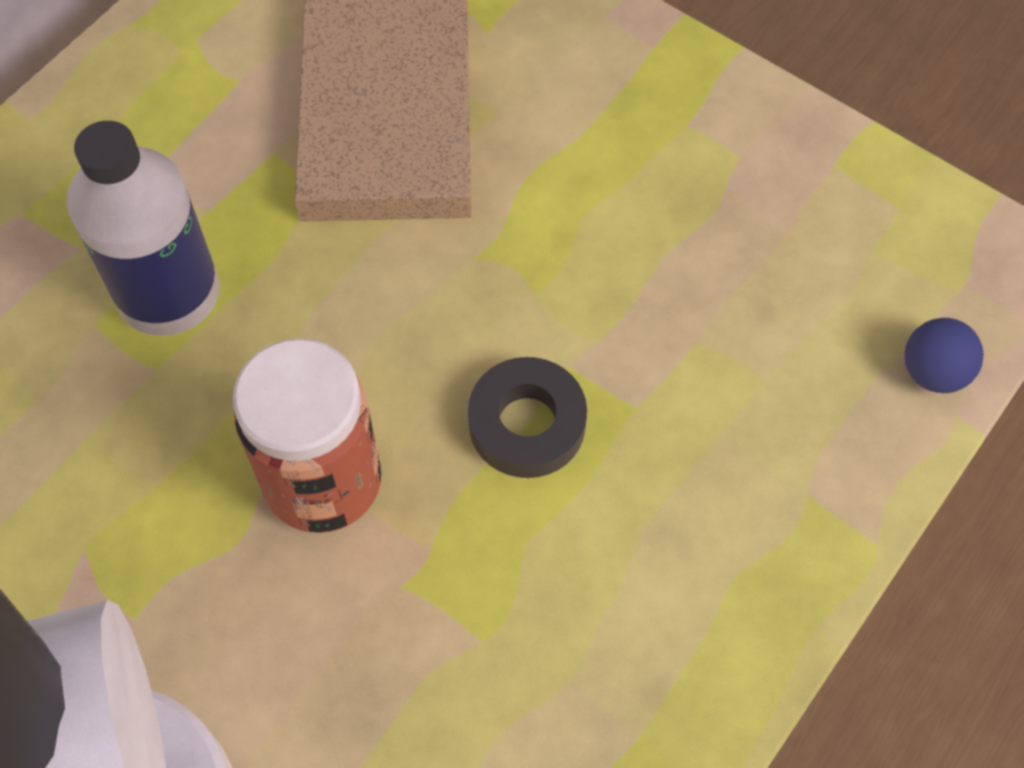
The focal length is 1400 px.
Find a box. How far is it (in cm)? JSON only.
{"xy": [384, 111], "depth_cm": 86.0}
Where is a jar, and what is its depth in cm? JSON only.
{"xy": [308, 434], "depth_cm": 66.7}
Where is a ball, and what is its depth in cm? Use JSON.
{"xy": [944, 355], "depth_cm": 76.9}
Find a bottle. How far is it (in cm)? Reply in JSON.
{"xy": [141, 231], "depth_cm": 72.7}
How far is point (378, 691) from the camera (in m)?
0.727
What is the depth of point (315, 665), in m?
0.733
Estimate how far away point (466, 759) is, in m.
0.712
